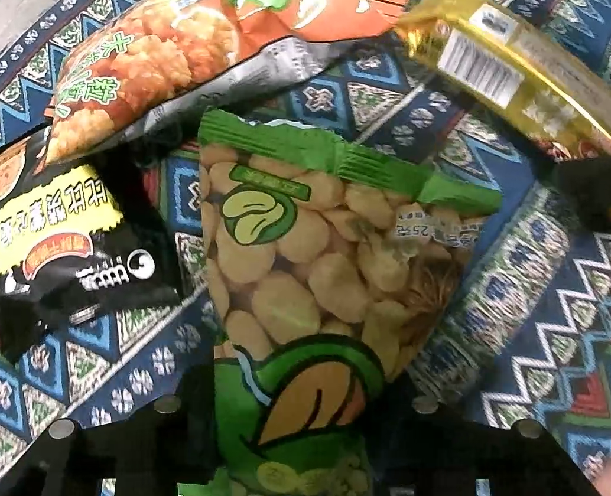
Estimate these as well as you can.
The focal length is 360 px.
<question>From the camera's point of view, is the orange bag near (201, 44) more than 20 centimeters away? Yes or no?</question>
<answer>No</answer>
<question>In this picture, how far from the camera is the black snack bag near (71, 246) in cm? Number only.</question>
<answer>11.4</answer>
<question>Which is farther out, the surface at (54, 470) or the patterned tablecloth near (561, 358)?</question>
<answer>patterned tablecloth near (561, 358)</answer>
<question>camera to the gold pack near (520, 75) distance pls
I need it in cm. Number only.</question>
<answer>10.6</answer>
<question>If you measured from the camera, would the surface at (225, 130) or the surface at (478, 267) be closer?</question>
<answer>surface at (225, 130)</answer>
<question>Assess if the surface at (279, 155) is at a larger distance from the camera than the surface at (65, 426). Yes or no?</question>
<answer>Yes</answer>
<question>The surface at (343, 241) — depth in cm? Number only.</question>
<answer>8.0</answer>
